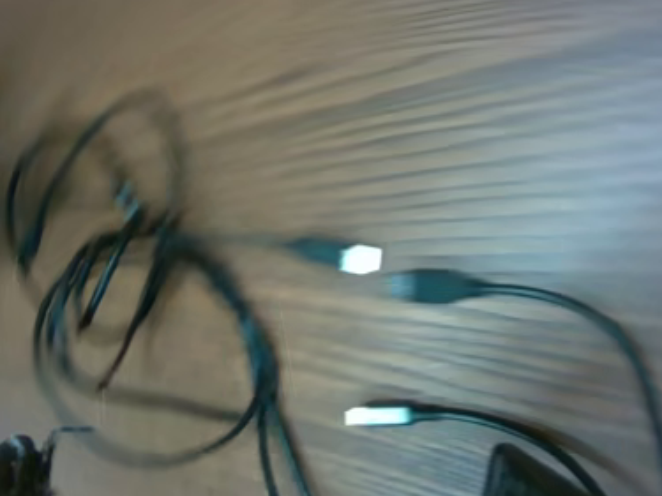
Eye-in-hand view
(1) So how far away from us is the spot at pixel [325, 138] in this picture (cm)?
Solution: 30.9 cm
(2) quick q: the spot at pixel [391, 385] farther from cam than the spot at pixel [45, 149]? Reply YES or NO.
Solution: NO
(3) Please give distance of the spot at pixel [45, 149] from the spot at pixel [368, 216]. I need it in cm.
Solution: 25.0 cm
